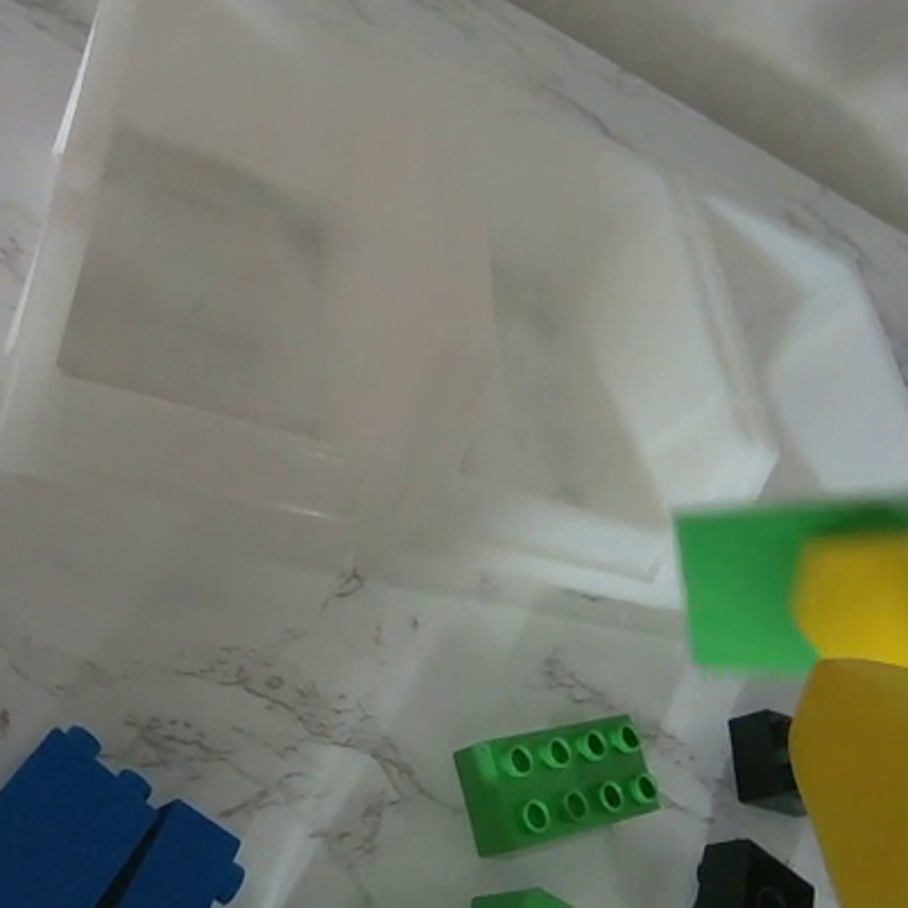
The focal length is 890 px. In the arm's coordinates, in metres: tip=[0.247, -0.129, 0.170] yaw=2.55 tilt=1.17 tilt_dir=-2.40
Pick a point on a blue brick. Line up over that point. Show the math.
Blue brick: pixel (35, 863)
Going straight down, the gripper lands at: (54, 848)
Offset right in the image ≈ -0.003 m
Offset up in the image ≈ -0.003 m
Image right, in the arm's axes = (cos(yaw), sin(yaw)) = (cos(2.55), sin(2.55)) = (-0.830, 0.558)
Image up, in the arm's axes = (-sin(yaw), cos(yaw)) = (-0.558, -0.830)
Move = offset right × image right + offset up × image up = -0.003 × (-0.830, 0.558) + (-0.003) × (-0.558, -0.830) = (0.004, 0.001) m
Goal = tip + move = (0.247, -0.129) + (0.004, 0.001) = (0.251, -0.128) m
Distance to move = √(0.004² + 0.001²) = 0.004 m
Lined up before the move (within 0.02 m)? 0.004 < 0.02, so yes
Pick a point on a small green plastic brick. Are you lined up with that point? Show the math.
Small green plastic brick: pixel (537, 789)
Going straight down, the gripper lands at: (54, 848)
Offset right in the image ≈ 0.144 m
Offset up in the image ≈ 0.029 m
Image right, in the arm's axes = (cos(yaw), sin(yaw)) = (cos(2.55), sin(2.55)) = (-0.830, 0.558)
Image up, in the arm's axes = (-sin(yaw), cos(yaw)) = (-0.558, -0.830)
Move = offset right × image right + offset up × image up = 0.144 × (-0.830, 0.558) + 0.029 × (-0.558, -0.830) = (-0.136, 0.056) m
Goal = tip + move = (0.247, -0.129) + (-0.136, 0.056) = (0.111, -0.073) m
Distance to move = √((-0.136)² + 0.056²) = 0.147 m
Lined up (within 0.02 m)? 0.147 ≥ 0.02, so no
